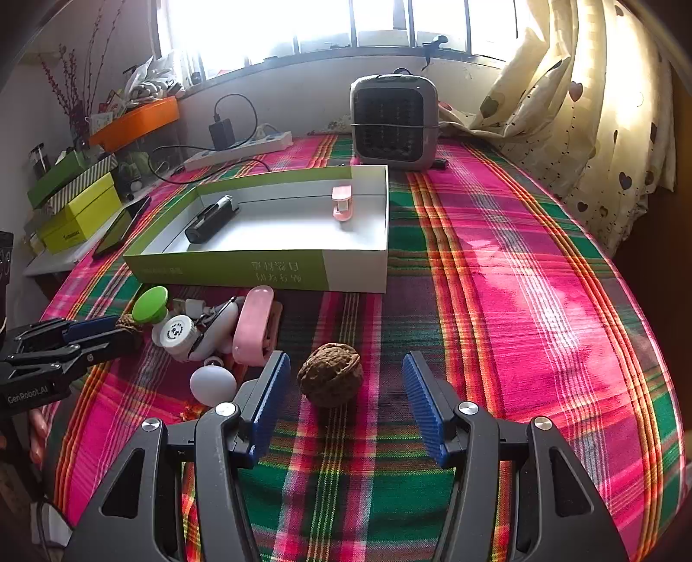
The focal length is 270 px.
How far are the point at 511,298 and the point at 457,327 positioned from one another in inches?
2.07

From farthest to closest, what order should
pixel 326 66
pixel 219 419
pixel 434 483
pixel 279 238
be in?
pixel 326 66 → pixel 279 238 → pixel 434 483 → pixel 219 419

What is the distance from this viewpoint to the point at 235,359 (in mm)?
132

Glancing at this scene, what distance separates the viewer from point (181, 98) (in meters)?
0.50

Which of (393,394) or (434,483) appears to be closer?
(434,483)

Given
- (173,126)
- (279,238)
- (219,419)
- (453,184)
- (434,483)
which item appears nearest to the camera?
(219,419)

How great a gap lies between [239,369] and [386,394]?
0.276ft

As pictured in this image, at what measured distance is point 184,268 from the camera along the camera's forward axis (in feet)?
0.60

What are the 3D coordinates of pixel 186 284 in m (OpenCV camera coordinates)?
(-0.133, -0.005, 0.198)

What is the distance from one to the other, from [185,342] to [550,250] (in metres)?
0.30

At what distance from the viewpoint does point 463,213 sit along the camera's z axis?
24.1 cm

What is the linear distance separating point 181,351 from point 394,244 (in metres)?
0.17

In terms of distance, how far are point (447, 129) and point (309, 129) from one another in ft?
1.09

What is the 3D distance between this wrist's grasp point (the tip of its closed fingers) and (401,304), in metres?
0.06

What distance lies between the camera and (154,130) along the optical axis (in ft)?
1.49

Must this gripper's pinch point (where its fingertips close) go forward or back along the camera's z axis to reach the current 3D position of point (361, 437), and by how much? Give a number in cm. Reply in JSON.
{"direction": "back", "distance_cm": 1.8}

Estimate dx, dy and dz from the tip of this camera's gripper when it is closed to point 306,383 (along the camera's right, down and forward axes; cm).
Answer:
(-1.8, 0.5, -1.6)

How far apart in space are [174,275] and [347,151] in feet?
1.15

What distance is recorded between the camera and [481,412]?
0.07m

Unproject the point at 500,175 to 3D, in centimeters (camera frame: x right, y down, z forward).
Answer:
(23.1, -16.8, 31.6)

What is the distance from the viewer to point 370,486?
0.09m

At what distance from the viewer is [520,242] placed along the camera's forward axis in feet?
0.66

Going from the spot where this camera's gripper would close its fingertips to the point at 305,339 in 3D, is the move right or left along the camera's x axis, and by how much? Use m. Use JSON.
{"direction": "left", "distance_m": 0.023}

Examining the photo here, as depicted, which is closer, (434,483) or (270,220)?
(434,483)

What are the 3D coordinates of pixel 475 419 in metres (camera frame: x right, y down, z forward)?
(0.041, 0.040, 0.068)

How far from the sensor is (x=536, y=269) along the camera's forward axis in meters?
0.18

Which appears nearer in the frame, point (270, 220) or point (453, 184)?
point (270, 220)
